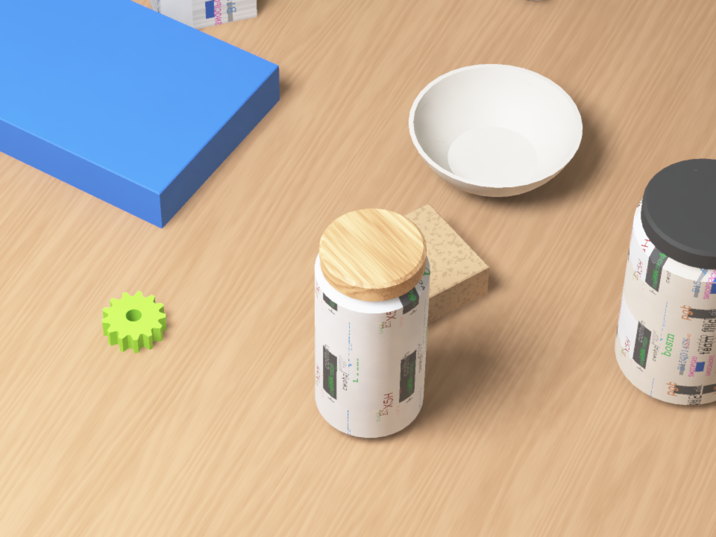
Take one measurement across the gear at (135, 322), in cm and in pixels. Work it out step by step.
True span ≈ 3.9 cm
Endpoints: (102, 326), (166, 319)
Span in the image = √((166 − 102)² + (326 − 319)²) = 64 px
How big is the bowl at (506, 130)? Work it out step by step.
True span ≈ 11.2 cm
Endpoints: (409, 130), (582, 130)
Span in the image = 582 − 409 = 173 px
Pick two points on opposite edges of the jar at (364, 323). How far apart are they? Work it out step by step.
True span ≈ 6.4 cm
Endpoints: (315, 323), (426, 323)
Span in the image = 426 − 315 = 111 px
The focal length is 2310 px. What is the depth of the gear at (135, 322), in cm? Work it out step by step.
Distance from the camera = focal length × true span / span in the image = 2310 × 3.9 / 64 = 140.8 cm
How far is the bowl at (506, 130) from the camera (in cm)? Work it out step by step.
Distance from the camera = focal length × true span / span in the image = 2310 × 11.2 / 173 = 149.5 cm
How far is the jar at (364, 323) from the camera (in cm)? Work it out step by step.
Distance from the camera = focal length × true span / span in the image = 2310 × 6.4 / 111 = 133.2 cm
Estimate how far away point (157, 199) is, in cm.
146.0
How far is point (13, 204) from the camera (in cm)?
149.3
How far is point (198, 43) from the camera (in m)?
1.546
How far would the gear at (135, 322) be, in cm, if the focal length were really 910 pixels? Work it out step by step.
Distance from the camera = focal length × true span / span in the image = 910 × 3.9 / 64 = 55.5 cm
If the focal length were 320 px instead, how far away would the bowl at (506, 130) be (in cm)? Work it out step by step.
Distance from the camera = focal length × true span / span in the image = 320 × 11.2 / 173 = 20.7 cm
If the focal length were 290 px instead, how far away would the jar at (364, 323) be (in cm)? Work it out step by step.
Distance from the camera = focal length × true span / span in the image = 290 × 6.4 / 111 = 16.7 cm
